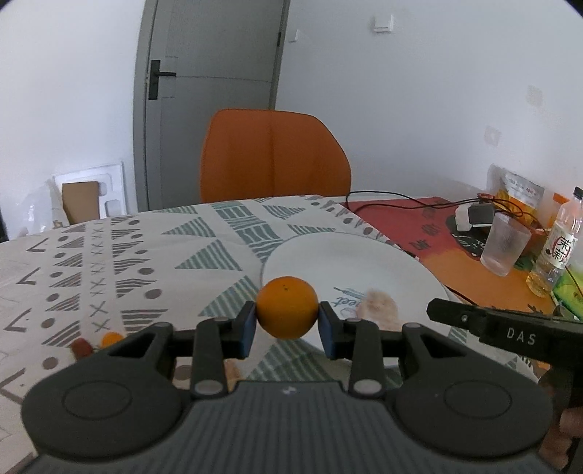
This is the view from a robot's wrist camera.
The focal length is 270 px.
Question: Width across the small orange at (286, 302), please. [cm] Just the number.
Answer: 3.2

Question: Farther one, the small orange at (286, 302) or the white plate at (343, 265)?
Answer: white plate

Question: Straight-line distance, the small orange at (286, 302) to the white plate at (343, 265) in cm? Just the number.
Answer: 20.6

